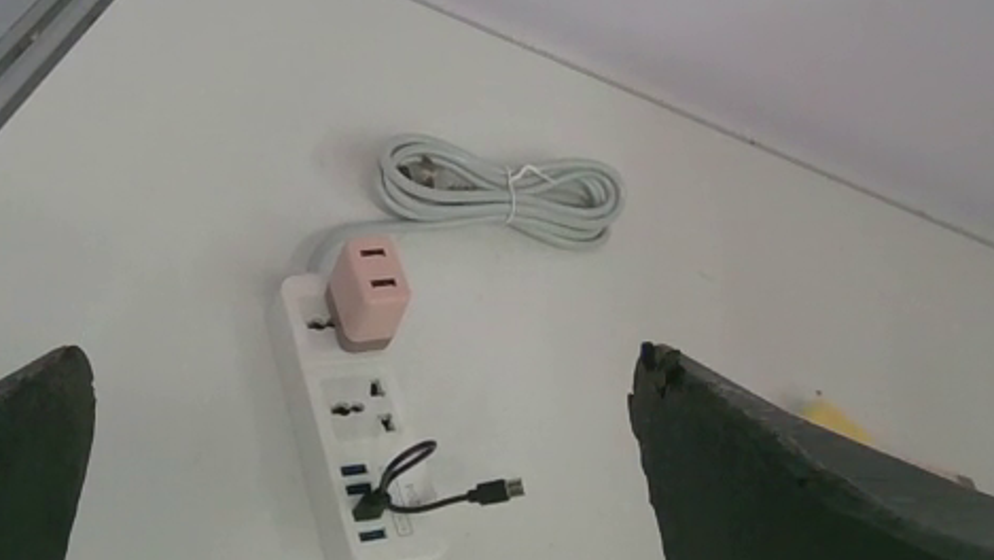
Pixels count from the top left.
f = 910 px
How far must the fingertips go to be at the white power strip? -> Approximately 29 centimeters
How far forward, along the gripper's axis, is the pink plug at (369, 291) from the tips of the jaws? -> Approximately 18 centimeters
